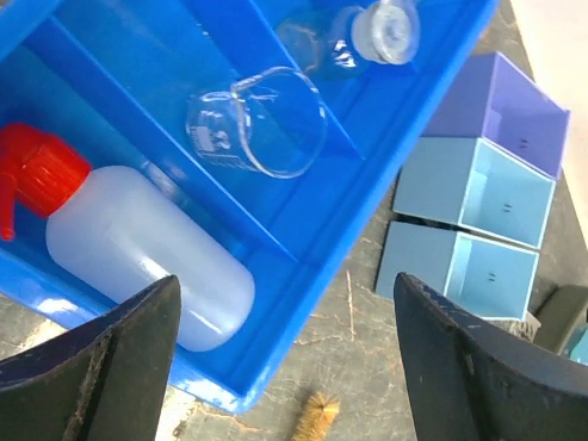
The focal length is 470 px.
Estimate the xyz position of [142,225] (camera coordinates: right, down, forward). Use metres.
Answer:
(-0.074, 0.003, 0.229)

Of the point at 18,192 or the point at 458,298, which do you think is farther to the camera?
the point at 458,298

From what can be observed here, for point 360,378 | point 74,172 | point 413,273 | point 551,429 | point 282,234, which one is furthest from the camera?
point 360,378

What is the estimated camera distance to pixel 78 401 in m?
0.077

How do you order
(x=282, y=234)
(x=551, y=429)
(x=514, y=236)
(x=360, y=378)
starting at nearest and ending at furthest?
(x=551, y=429), (x=282, y=234), (x=360, y=378), (x=514, y=236)

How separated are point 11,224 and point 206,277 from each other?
0.095m

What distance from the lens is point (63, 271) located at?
234 mm

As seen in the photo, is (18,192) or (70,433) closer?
(70,433)

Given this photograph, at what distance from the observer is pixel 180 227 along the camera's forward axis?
0.803ft

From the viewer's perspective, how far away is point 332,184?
30.9 centimetres

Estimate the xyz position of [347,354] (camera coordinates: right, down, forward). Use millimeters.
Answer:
(49, 123, 427)

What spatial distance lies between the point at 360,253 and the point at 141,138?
0.234 m

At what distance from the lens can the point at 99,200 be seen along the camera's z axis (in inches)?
8.56

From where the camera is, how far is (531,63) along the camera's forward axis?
578mm

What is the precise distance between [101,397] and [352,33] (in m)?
0.246

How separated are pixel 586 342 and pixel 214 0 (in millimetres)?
746

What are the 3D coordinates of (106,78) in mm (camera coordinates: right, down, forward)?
(-80, -61, 200)

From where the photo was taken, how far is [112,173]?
0.226m

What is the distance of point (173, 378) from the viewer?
0.707 feet

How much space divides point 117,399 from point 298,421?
13.10 inches

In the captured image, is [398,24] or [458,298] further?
[458,298]

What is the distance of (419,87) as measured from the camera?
0.320 m

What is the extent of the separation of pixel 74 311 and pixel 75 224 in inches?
1.91
